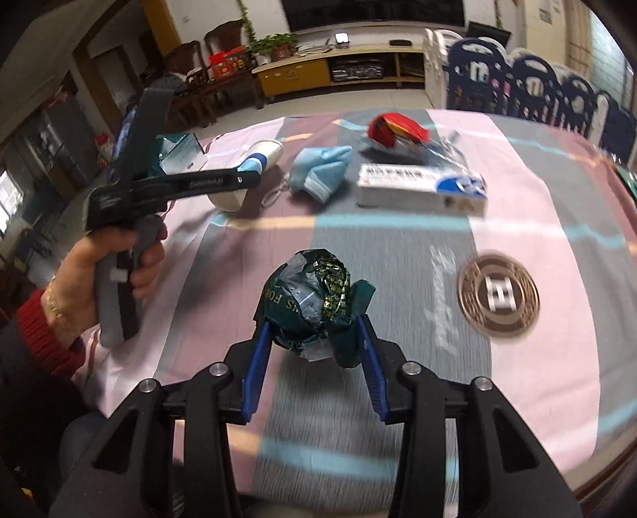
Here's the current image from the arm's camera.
> Find the round logo. Give the pixel, then the depth in centimetres. (Use absent if it's out of view.)
<497, 296>, 15.9 centimeters
> Give me the depth of the point at <148, 261>. I need it in centimetres. Leave out the unit.
18.0
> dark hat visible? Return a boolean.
false
> Point to a crumpled dark green wrapper. (Use absent if it's out of view.)
<316, 300>
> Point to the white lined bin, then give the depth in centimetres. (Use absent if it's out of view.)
absent
